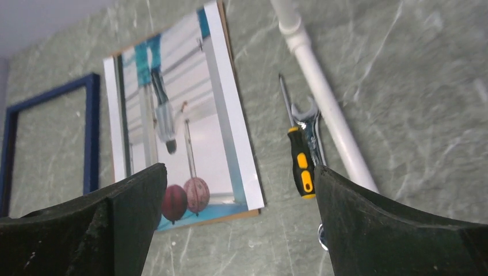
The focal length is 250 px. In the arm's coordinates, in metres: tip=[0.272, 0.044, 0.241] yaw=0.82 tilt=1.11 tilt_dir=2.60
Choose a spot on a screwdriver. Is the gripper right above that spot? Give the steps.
Screwdriver: pixel (304, 167)
Where the gripper would land: (305, 178)
Gap right in the image ≈ -0.002 m
Gap up in the image ≈ 0.016 m
Image right, in the arm's axes = (cos(yaw), sin(yaw)) = (cos(0.82), sin(0.82)) = (0.682, 0.731)
Image up, in the arm's axes = (-sin(yaw), cos(yaw)) = (-0.731, 0.682)
Move = gap right × image right + gap up × image up = -0.002 × (0.682, 0.731) + 0.016 × (-0.731, 0.682) = (-0.013, 0.009) m
New position = tip + move = (0.272, 0.044) + (-0.013, 0.009) = (0.259, 0.053) m
Distance to move = √((-0.013)² + 0.009²) = 0.016 m
Lined up (within 0.02 m)? 0.016 < 0.02, so yes
